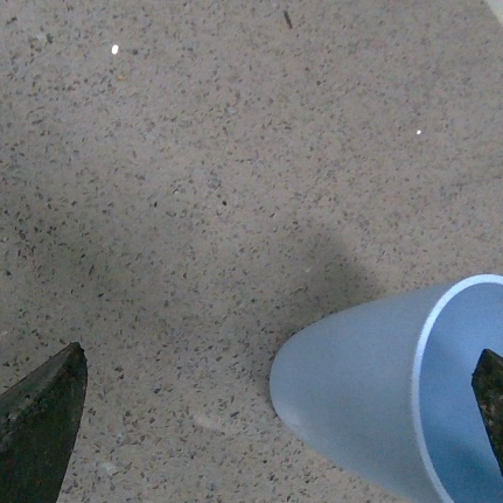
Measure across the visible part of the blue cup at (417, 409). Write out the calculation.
True size ~ 7.2 cm
Edges: (383, 485), (479, 275)
Size in pixels = sqrt((479 - 383)**2 + (485 - 275)**2) = 231 px
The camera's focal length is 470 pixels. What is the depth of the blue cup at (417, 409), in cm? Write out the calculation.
Depth = focal length * true size / size in pixels = 470 * 7.2 / 231 = 14.6 cm
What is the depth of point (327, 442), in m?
0.172
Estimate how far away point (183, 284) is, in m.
0.211
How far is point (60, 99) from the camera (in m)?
0.201
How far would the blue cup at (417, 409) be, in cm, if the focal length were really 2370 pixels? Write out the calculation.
Depth = focal length * true size / size in pixels = 2370 * 7.2 / 231 = 73.9 cm
